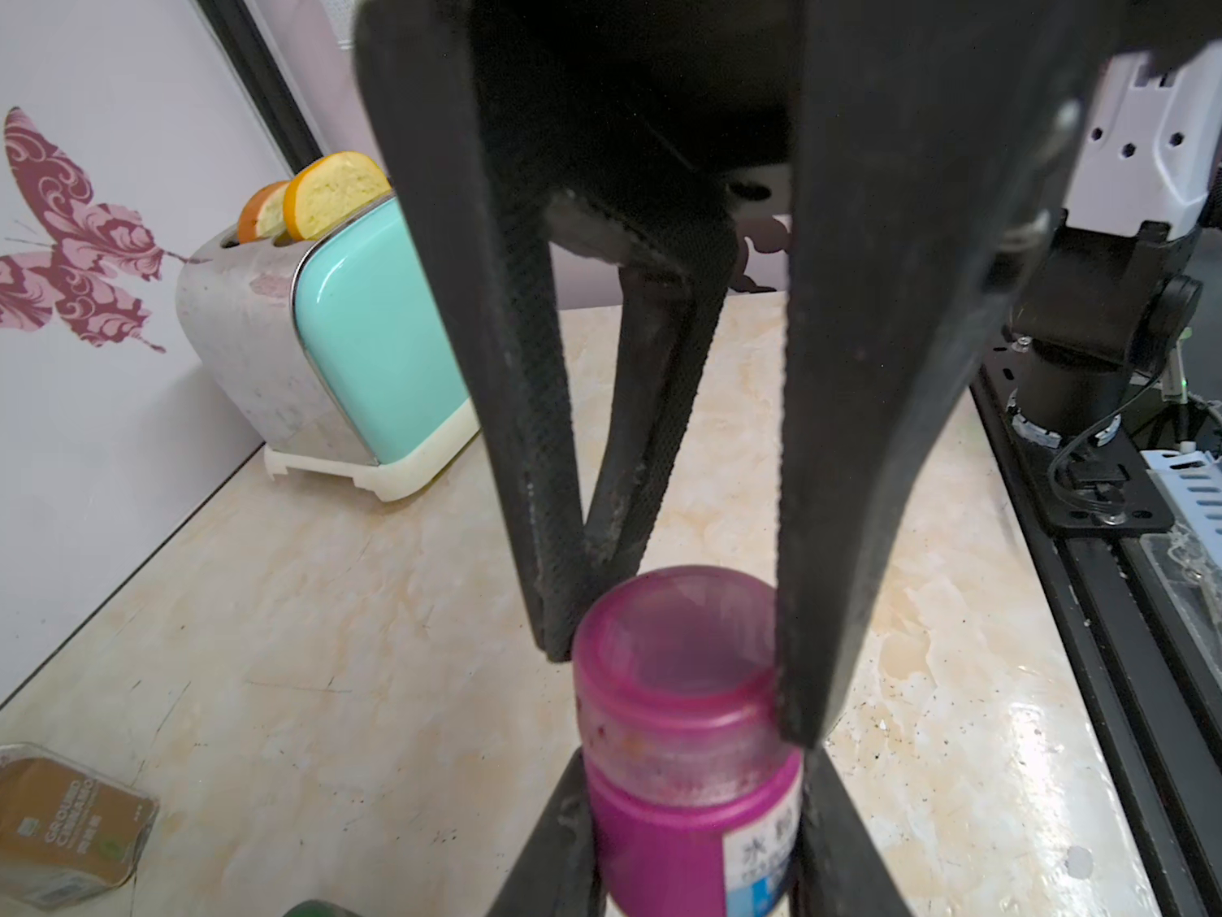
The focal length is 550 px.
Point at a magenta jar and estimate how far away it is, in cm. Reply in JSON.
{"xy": [678, 871], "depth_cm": 6.8}
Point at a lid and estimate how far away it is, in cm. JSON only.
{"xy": [674, 658], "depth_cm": 7.2}
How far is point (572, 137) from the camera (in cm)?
7.0
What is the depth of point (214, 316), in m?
0.410
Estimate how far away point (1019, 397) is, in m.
0.404
